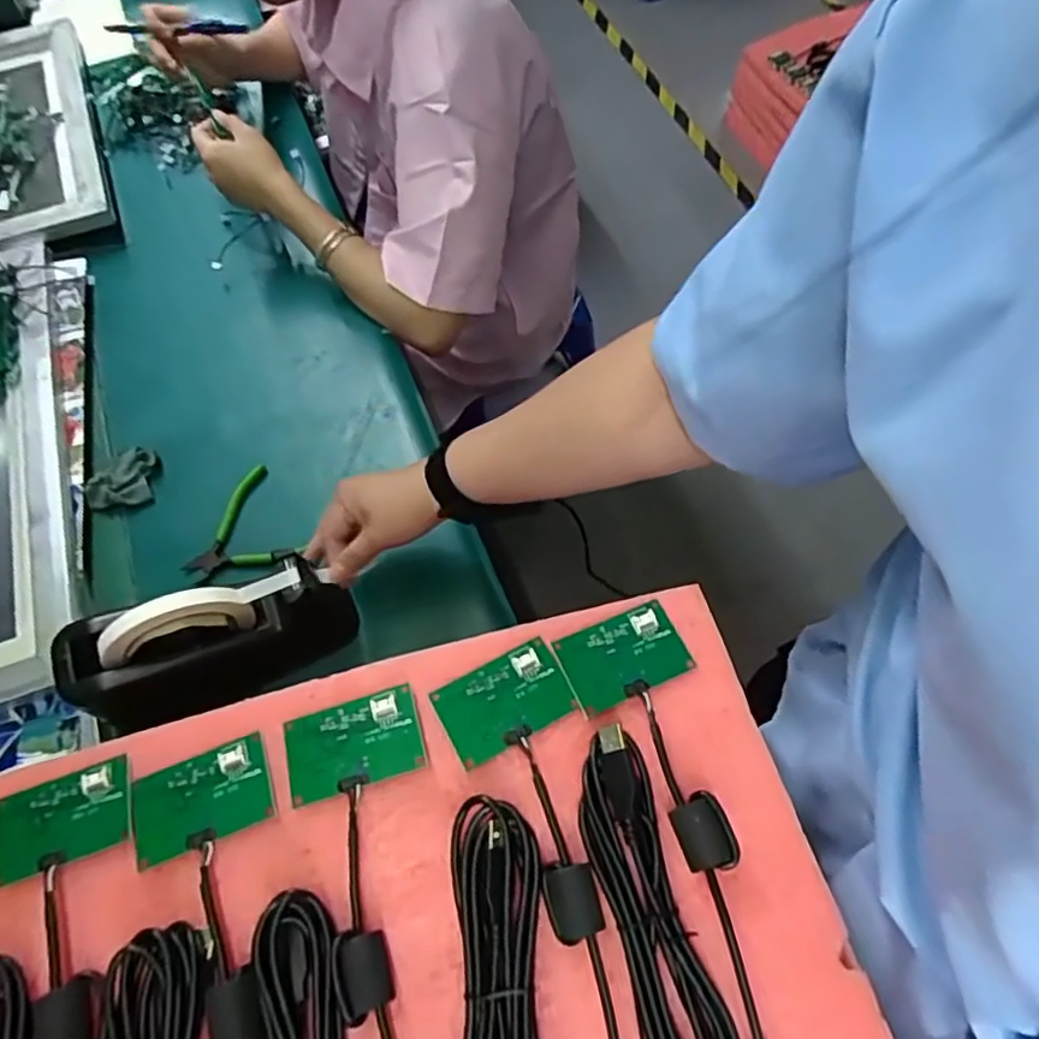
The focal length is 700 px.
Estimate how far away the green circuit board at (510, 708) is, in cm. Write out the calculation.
Edge pixels: (447, 735), (563, 673)
Actual size ≈ 7.0 cm
Size in the image = √((563 - 447)² + (735 - 673)²) = 132 px
Depth = focal length · actual size / size in the image = 700 · 7.0 / 132 = 37.1 cm
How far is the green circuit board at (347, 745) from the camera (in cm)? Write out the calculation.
Edge pixels: (287, 767), (420, 724)
Actual size ≈ 7.2 cm
Size in the image = √((420 - 287)² + (767 - 724)²) = 140 px
Depth = focal length · actual size / size in the image = 700 · 7.2 / 140 = 36.0 cm
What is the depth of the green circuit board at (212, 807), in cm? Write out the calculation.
Edge pixels: (132, 828), (269, 773)
Actual size ≈ 7.5 cm
Size in the image = √((269 - 132)² + (828 - 773)²) = 148 px
Depth = focal length · actual size / size in the image = 700 · 7.5 / 148 = 35.5 cm
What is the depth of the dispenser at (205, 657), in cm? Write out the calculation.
Edge pixels: (59, 692), (353, 600)
Actual size ≈ 23.6 cm
Size in the image = √((353 - 59)² + (692 - 600)²) = 308 px
Depth = focal length · actual size / size in the image = 700 · 23.6 / 308 = 53.6 cm
